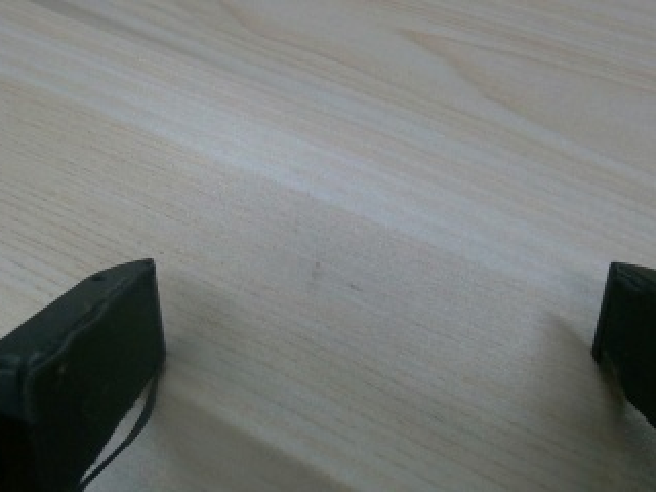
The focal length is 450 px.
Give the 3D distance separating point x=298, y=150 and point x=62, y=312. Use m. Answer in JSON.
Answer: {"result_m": 0.077}
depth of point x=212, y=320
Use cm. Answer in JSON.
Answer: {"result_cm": 10.5}
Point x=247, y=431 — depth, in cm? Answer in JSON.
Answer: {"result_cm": 9.5}
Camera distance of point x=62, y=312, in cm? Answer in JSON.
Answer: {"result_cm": 6.5}
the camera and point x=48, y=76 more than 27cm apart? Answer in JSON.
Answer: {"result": false}
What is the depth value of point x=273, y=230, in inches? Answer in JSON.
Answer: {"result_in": 4.5}
